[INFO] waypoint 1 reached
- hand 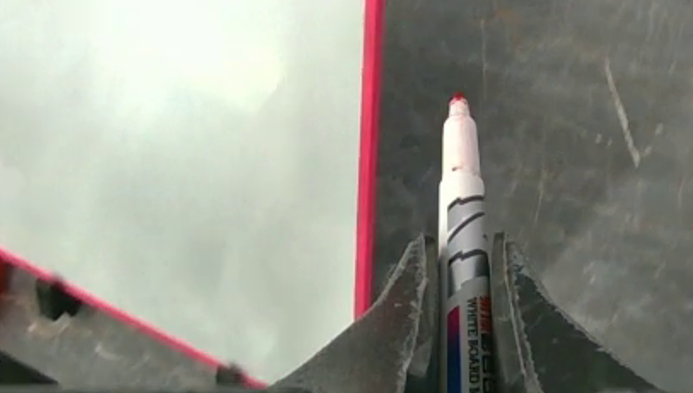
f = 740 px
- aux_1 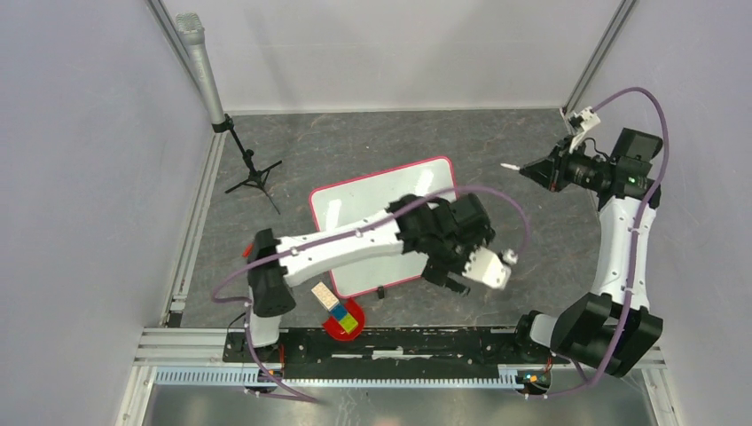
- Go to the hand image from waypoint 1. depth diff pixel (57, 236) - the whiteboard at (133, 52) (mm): 106
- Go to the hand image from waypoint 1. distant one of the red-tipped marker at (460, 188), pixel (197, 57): pixel (197, 57)
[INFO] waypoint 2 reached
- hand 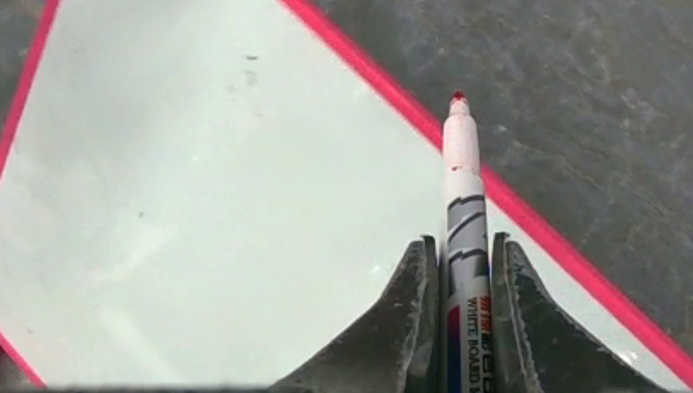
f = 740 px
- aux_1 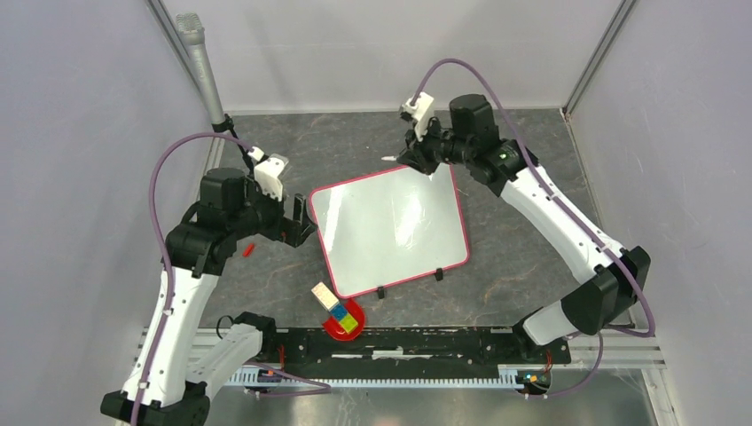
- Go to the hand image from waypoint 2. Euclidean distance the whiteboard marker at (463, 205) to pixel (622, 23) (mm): 358
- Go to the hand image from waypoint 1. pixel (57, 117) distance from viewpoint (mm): 448
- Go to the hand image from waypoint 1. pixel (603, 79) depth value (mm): 425
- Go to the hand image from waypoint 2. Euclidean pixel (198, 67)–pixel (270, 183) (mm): 52
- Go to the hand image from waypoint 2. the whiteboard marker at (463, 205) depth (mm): 153
